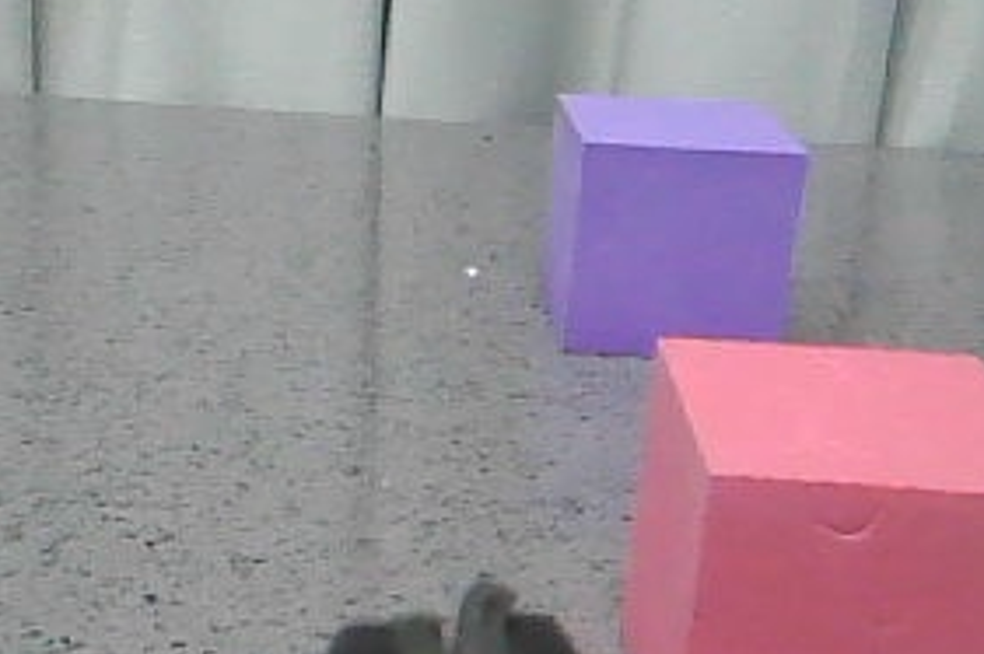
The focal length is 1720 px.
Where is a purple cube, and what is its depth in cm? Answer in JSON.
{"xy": [677, 194], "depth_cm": 46.0}
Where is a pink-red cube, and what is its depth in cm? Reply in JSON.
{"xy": [856, 554], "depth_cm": 26.6}
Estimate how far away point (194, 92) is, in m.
0.701
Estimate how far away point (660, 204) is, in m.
0.461
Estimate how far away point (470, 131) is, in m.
0.700
